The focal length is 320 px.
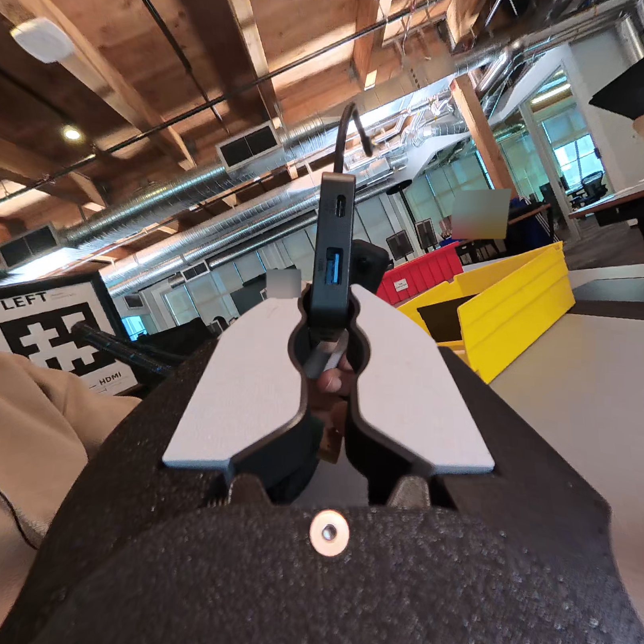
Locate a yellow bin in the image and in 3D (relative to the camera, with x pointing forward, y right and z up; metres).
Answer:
[508, 310], at (0.407, 0.242, 0.016)

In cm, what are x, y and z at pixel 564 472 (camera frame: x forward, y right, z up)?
(6.3, 4.7, -2.9)

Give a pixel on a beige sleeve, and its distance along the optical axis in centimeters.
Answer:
(10, 443), 31.6 centimeters

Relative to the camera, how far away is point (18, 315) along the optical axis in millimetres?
650

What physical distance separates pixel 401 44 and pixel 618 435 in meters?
5.069

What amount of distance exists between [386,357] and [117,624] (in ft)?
0.228

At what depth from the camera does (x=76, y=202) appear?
3.639 meters

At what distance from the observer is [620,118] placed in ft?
12.455

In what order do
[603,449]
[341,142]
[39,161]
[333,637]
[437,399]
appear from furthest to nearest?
1. [39,161]
2. [603,449]
3. [341,142]
4. [437,399]
5. [333,637]

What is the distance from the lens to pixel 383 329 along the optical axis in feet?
0.329

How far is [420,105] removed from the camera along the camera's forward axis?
4009 millimetres

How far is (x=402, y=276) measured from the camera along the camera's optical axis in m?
1.011

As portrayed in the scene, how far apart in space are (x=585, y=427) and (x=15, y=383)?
0.548 meters

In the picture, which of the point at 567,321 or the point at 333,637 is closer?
the point at 333,637

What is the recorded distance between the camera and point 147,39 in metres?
2.629

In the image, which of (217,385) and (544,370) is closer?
(217,385)

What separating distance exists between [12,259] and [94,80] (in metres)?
2.376

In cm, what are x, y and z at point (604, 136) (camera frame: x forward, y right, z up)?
(385.7, 359.3, 235.8)

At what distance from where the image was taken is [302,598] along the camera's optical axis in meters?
0.045
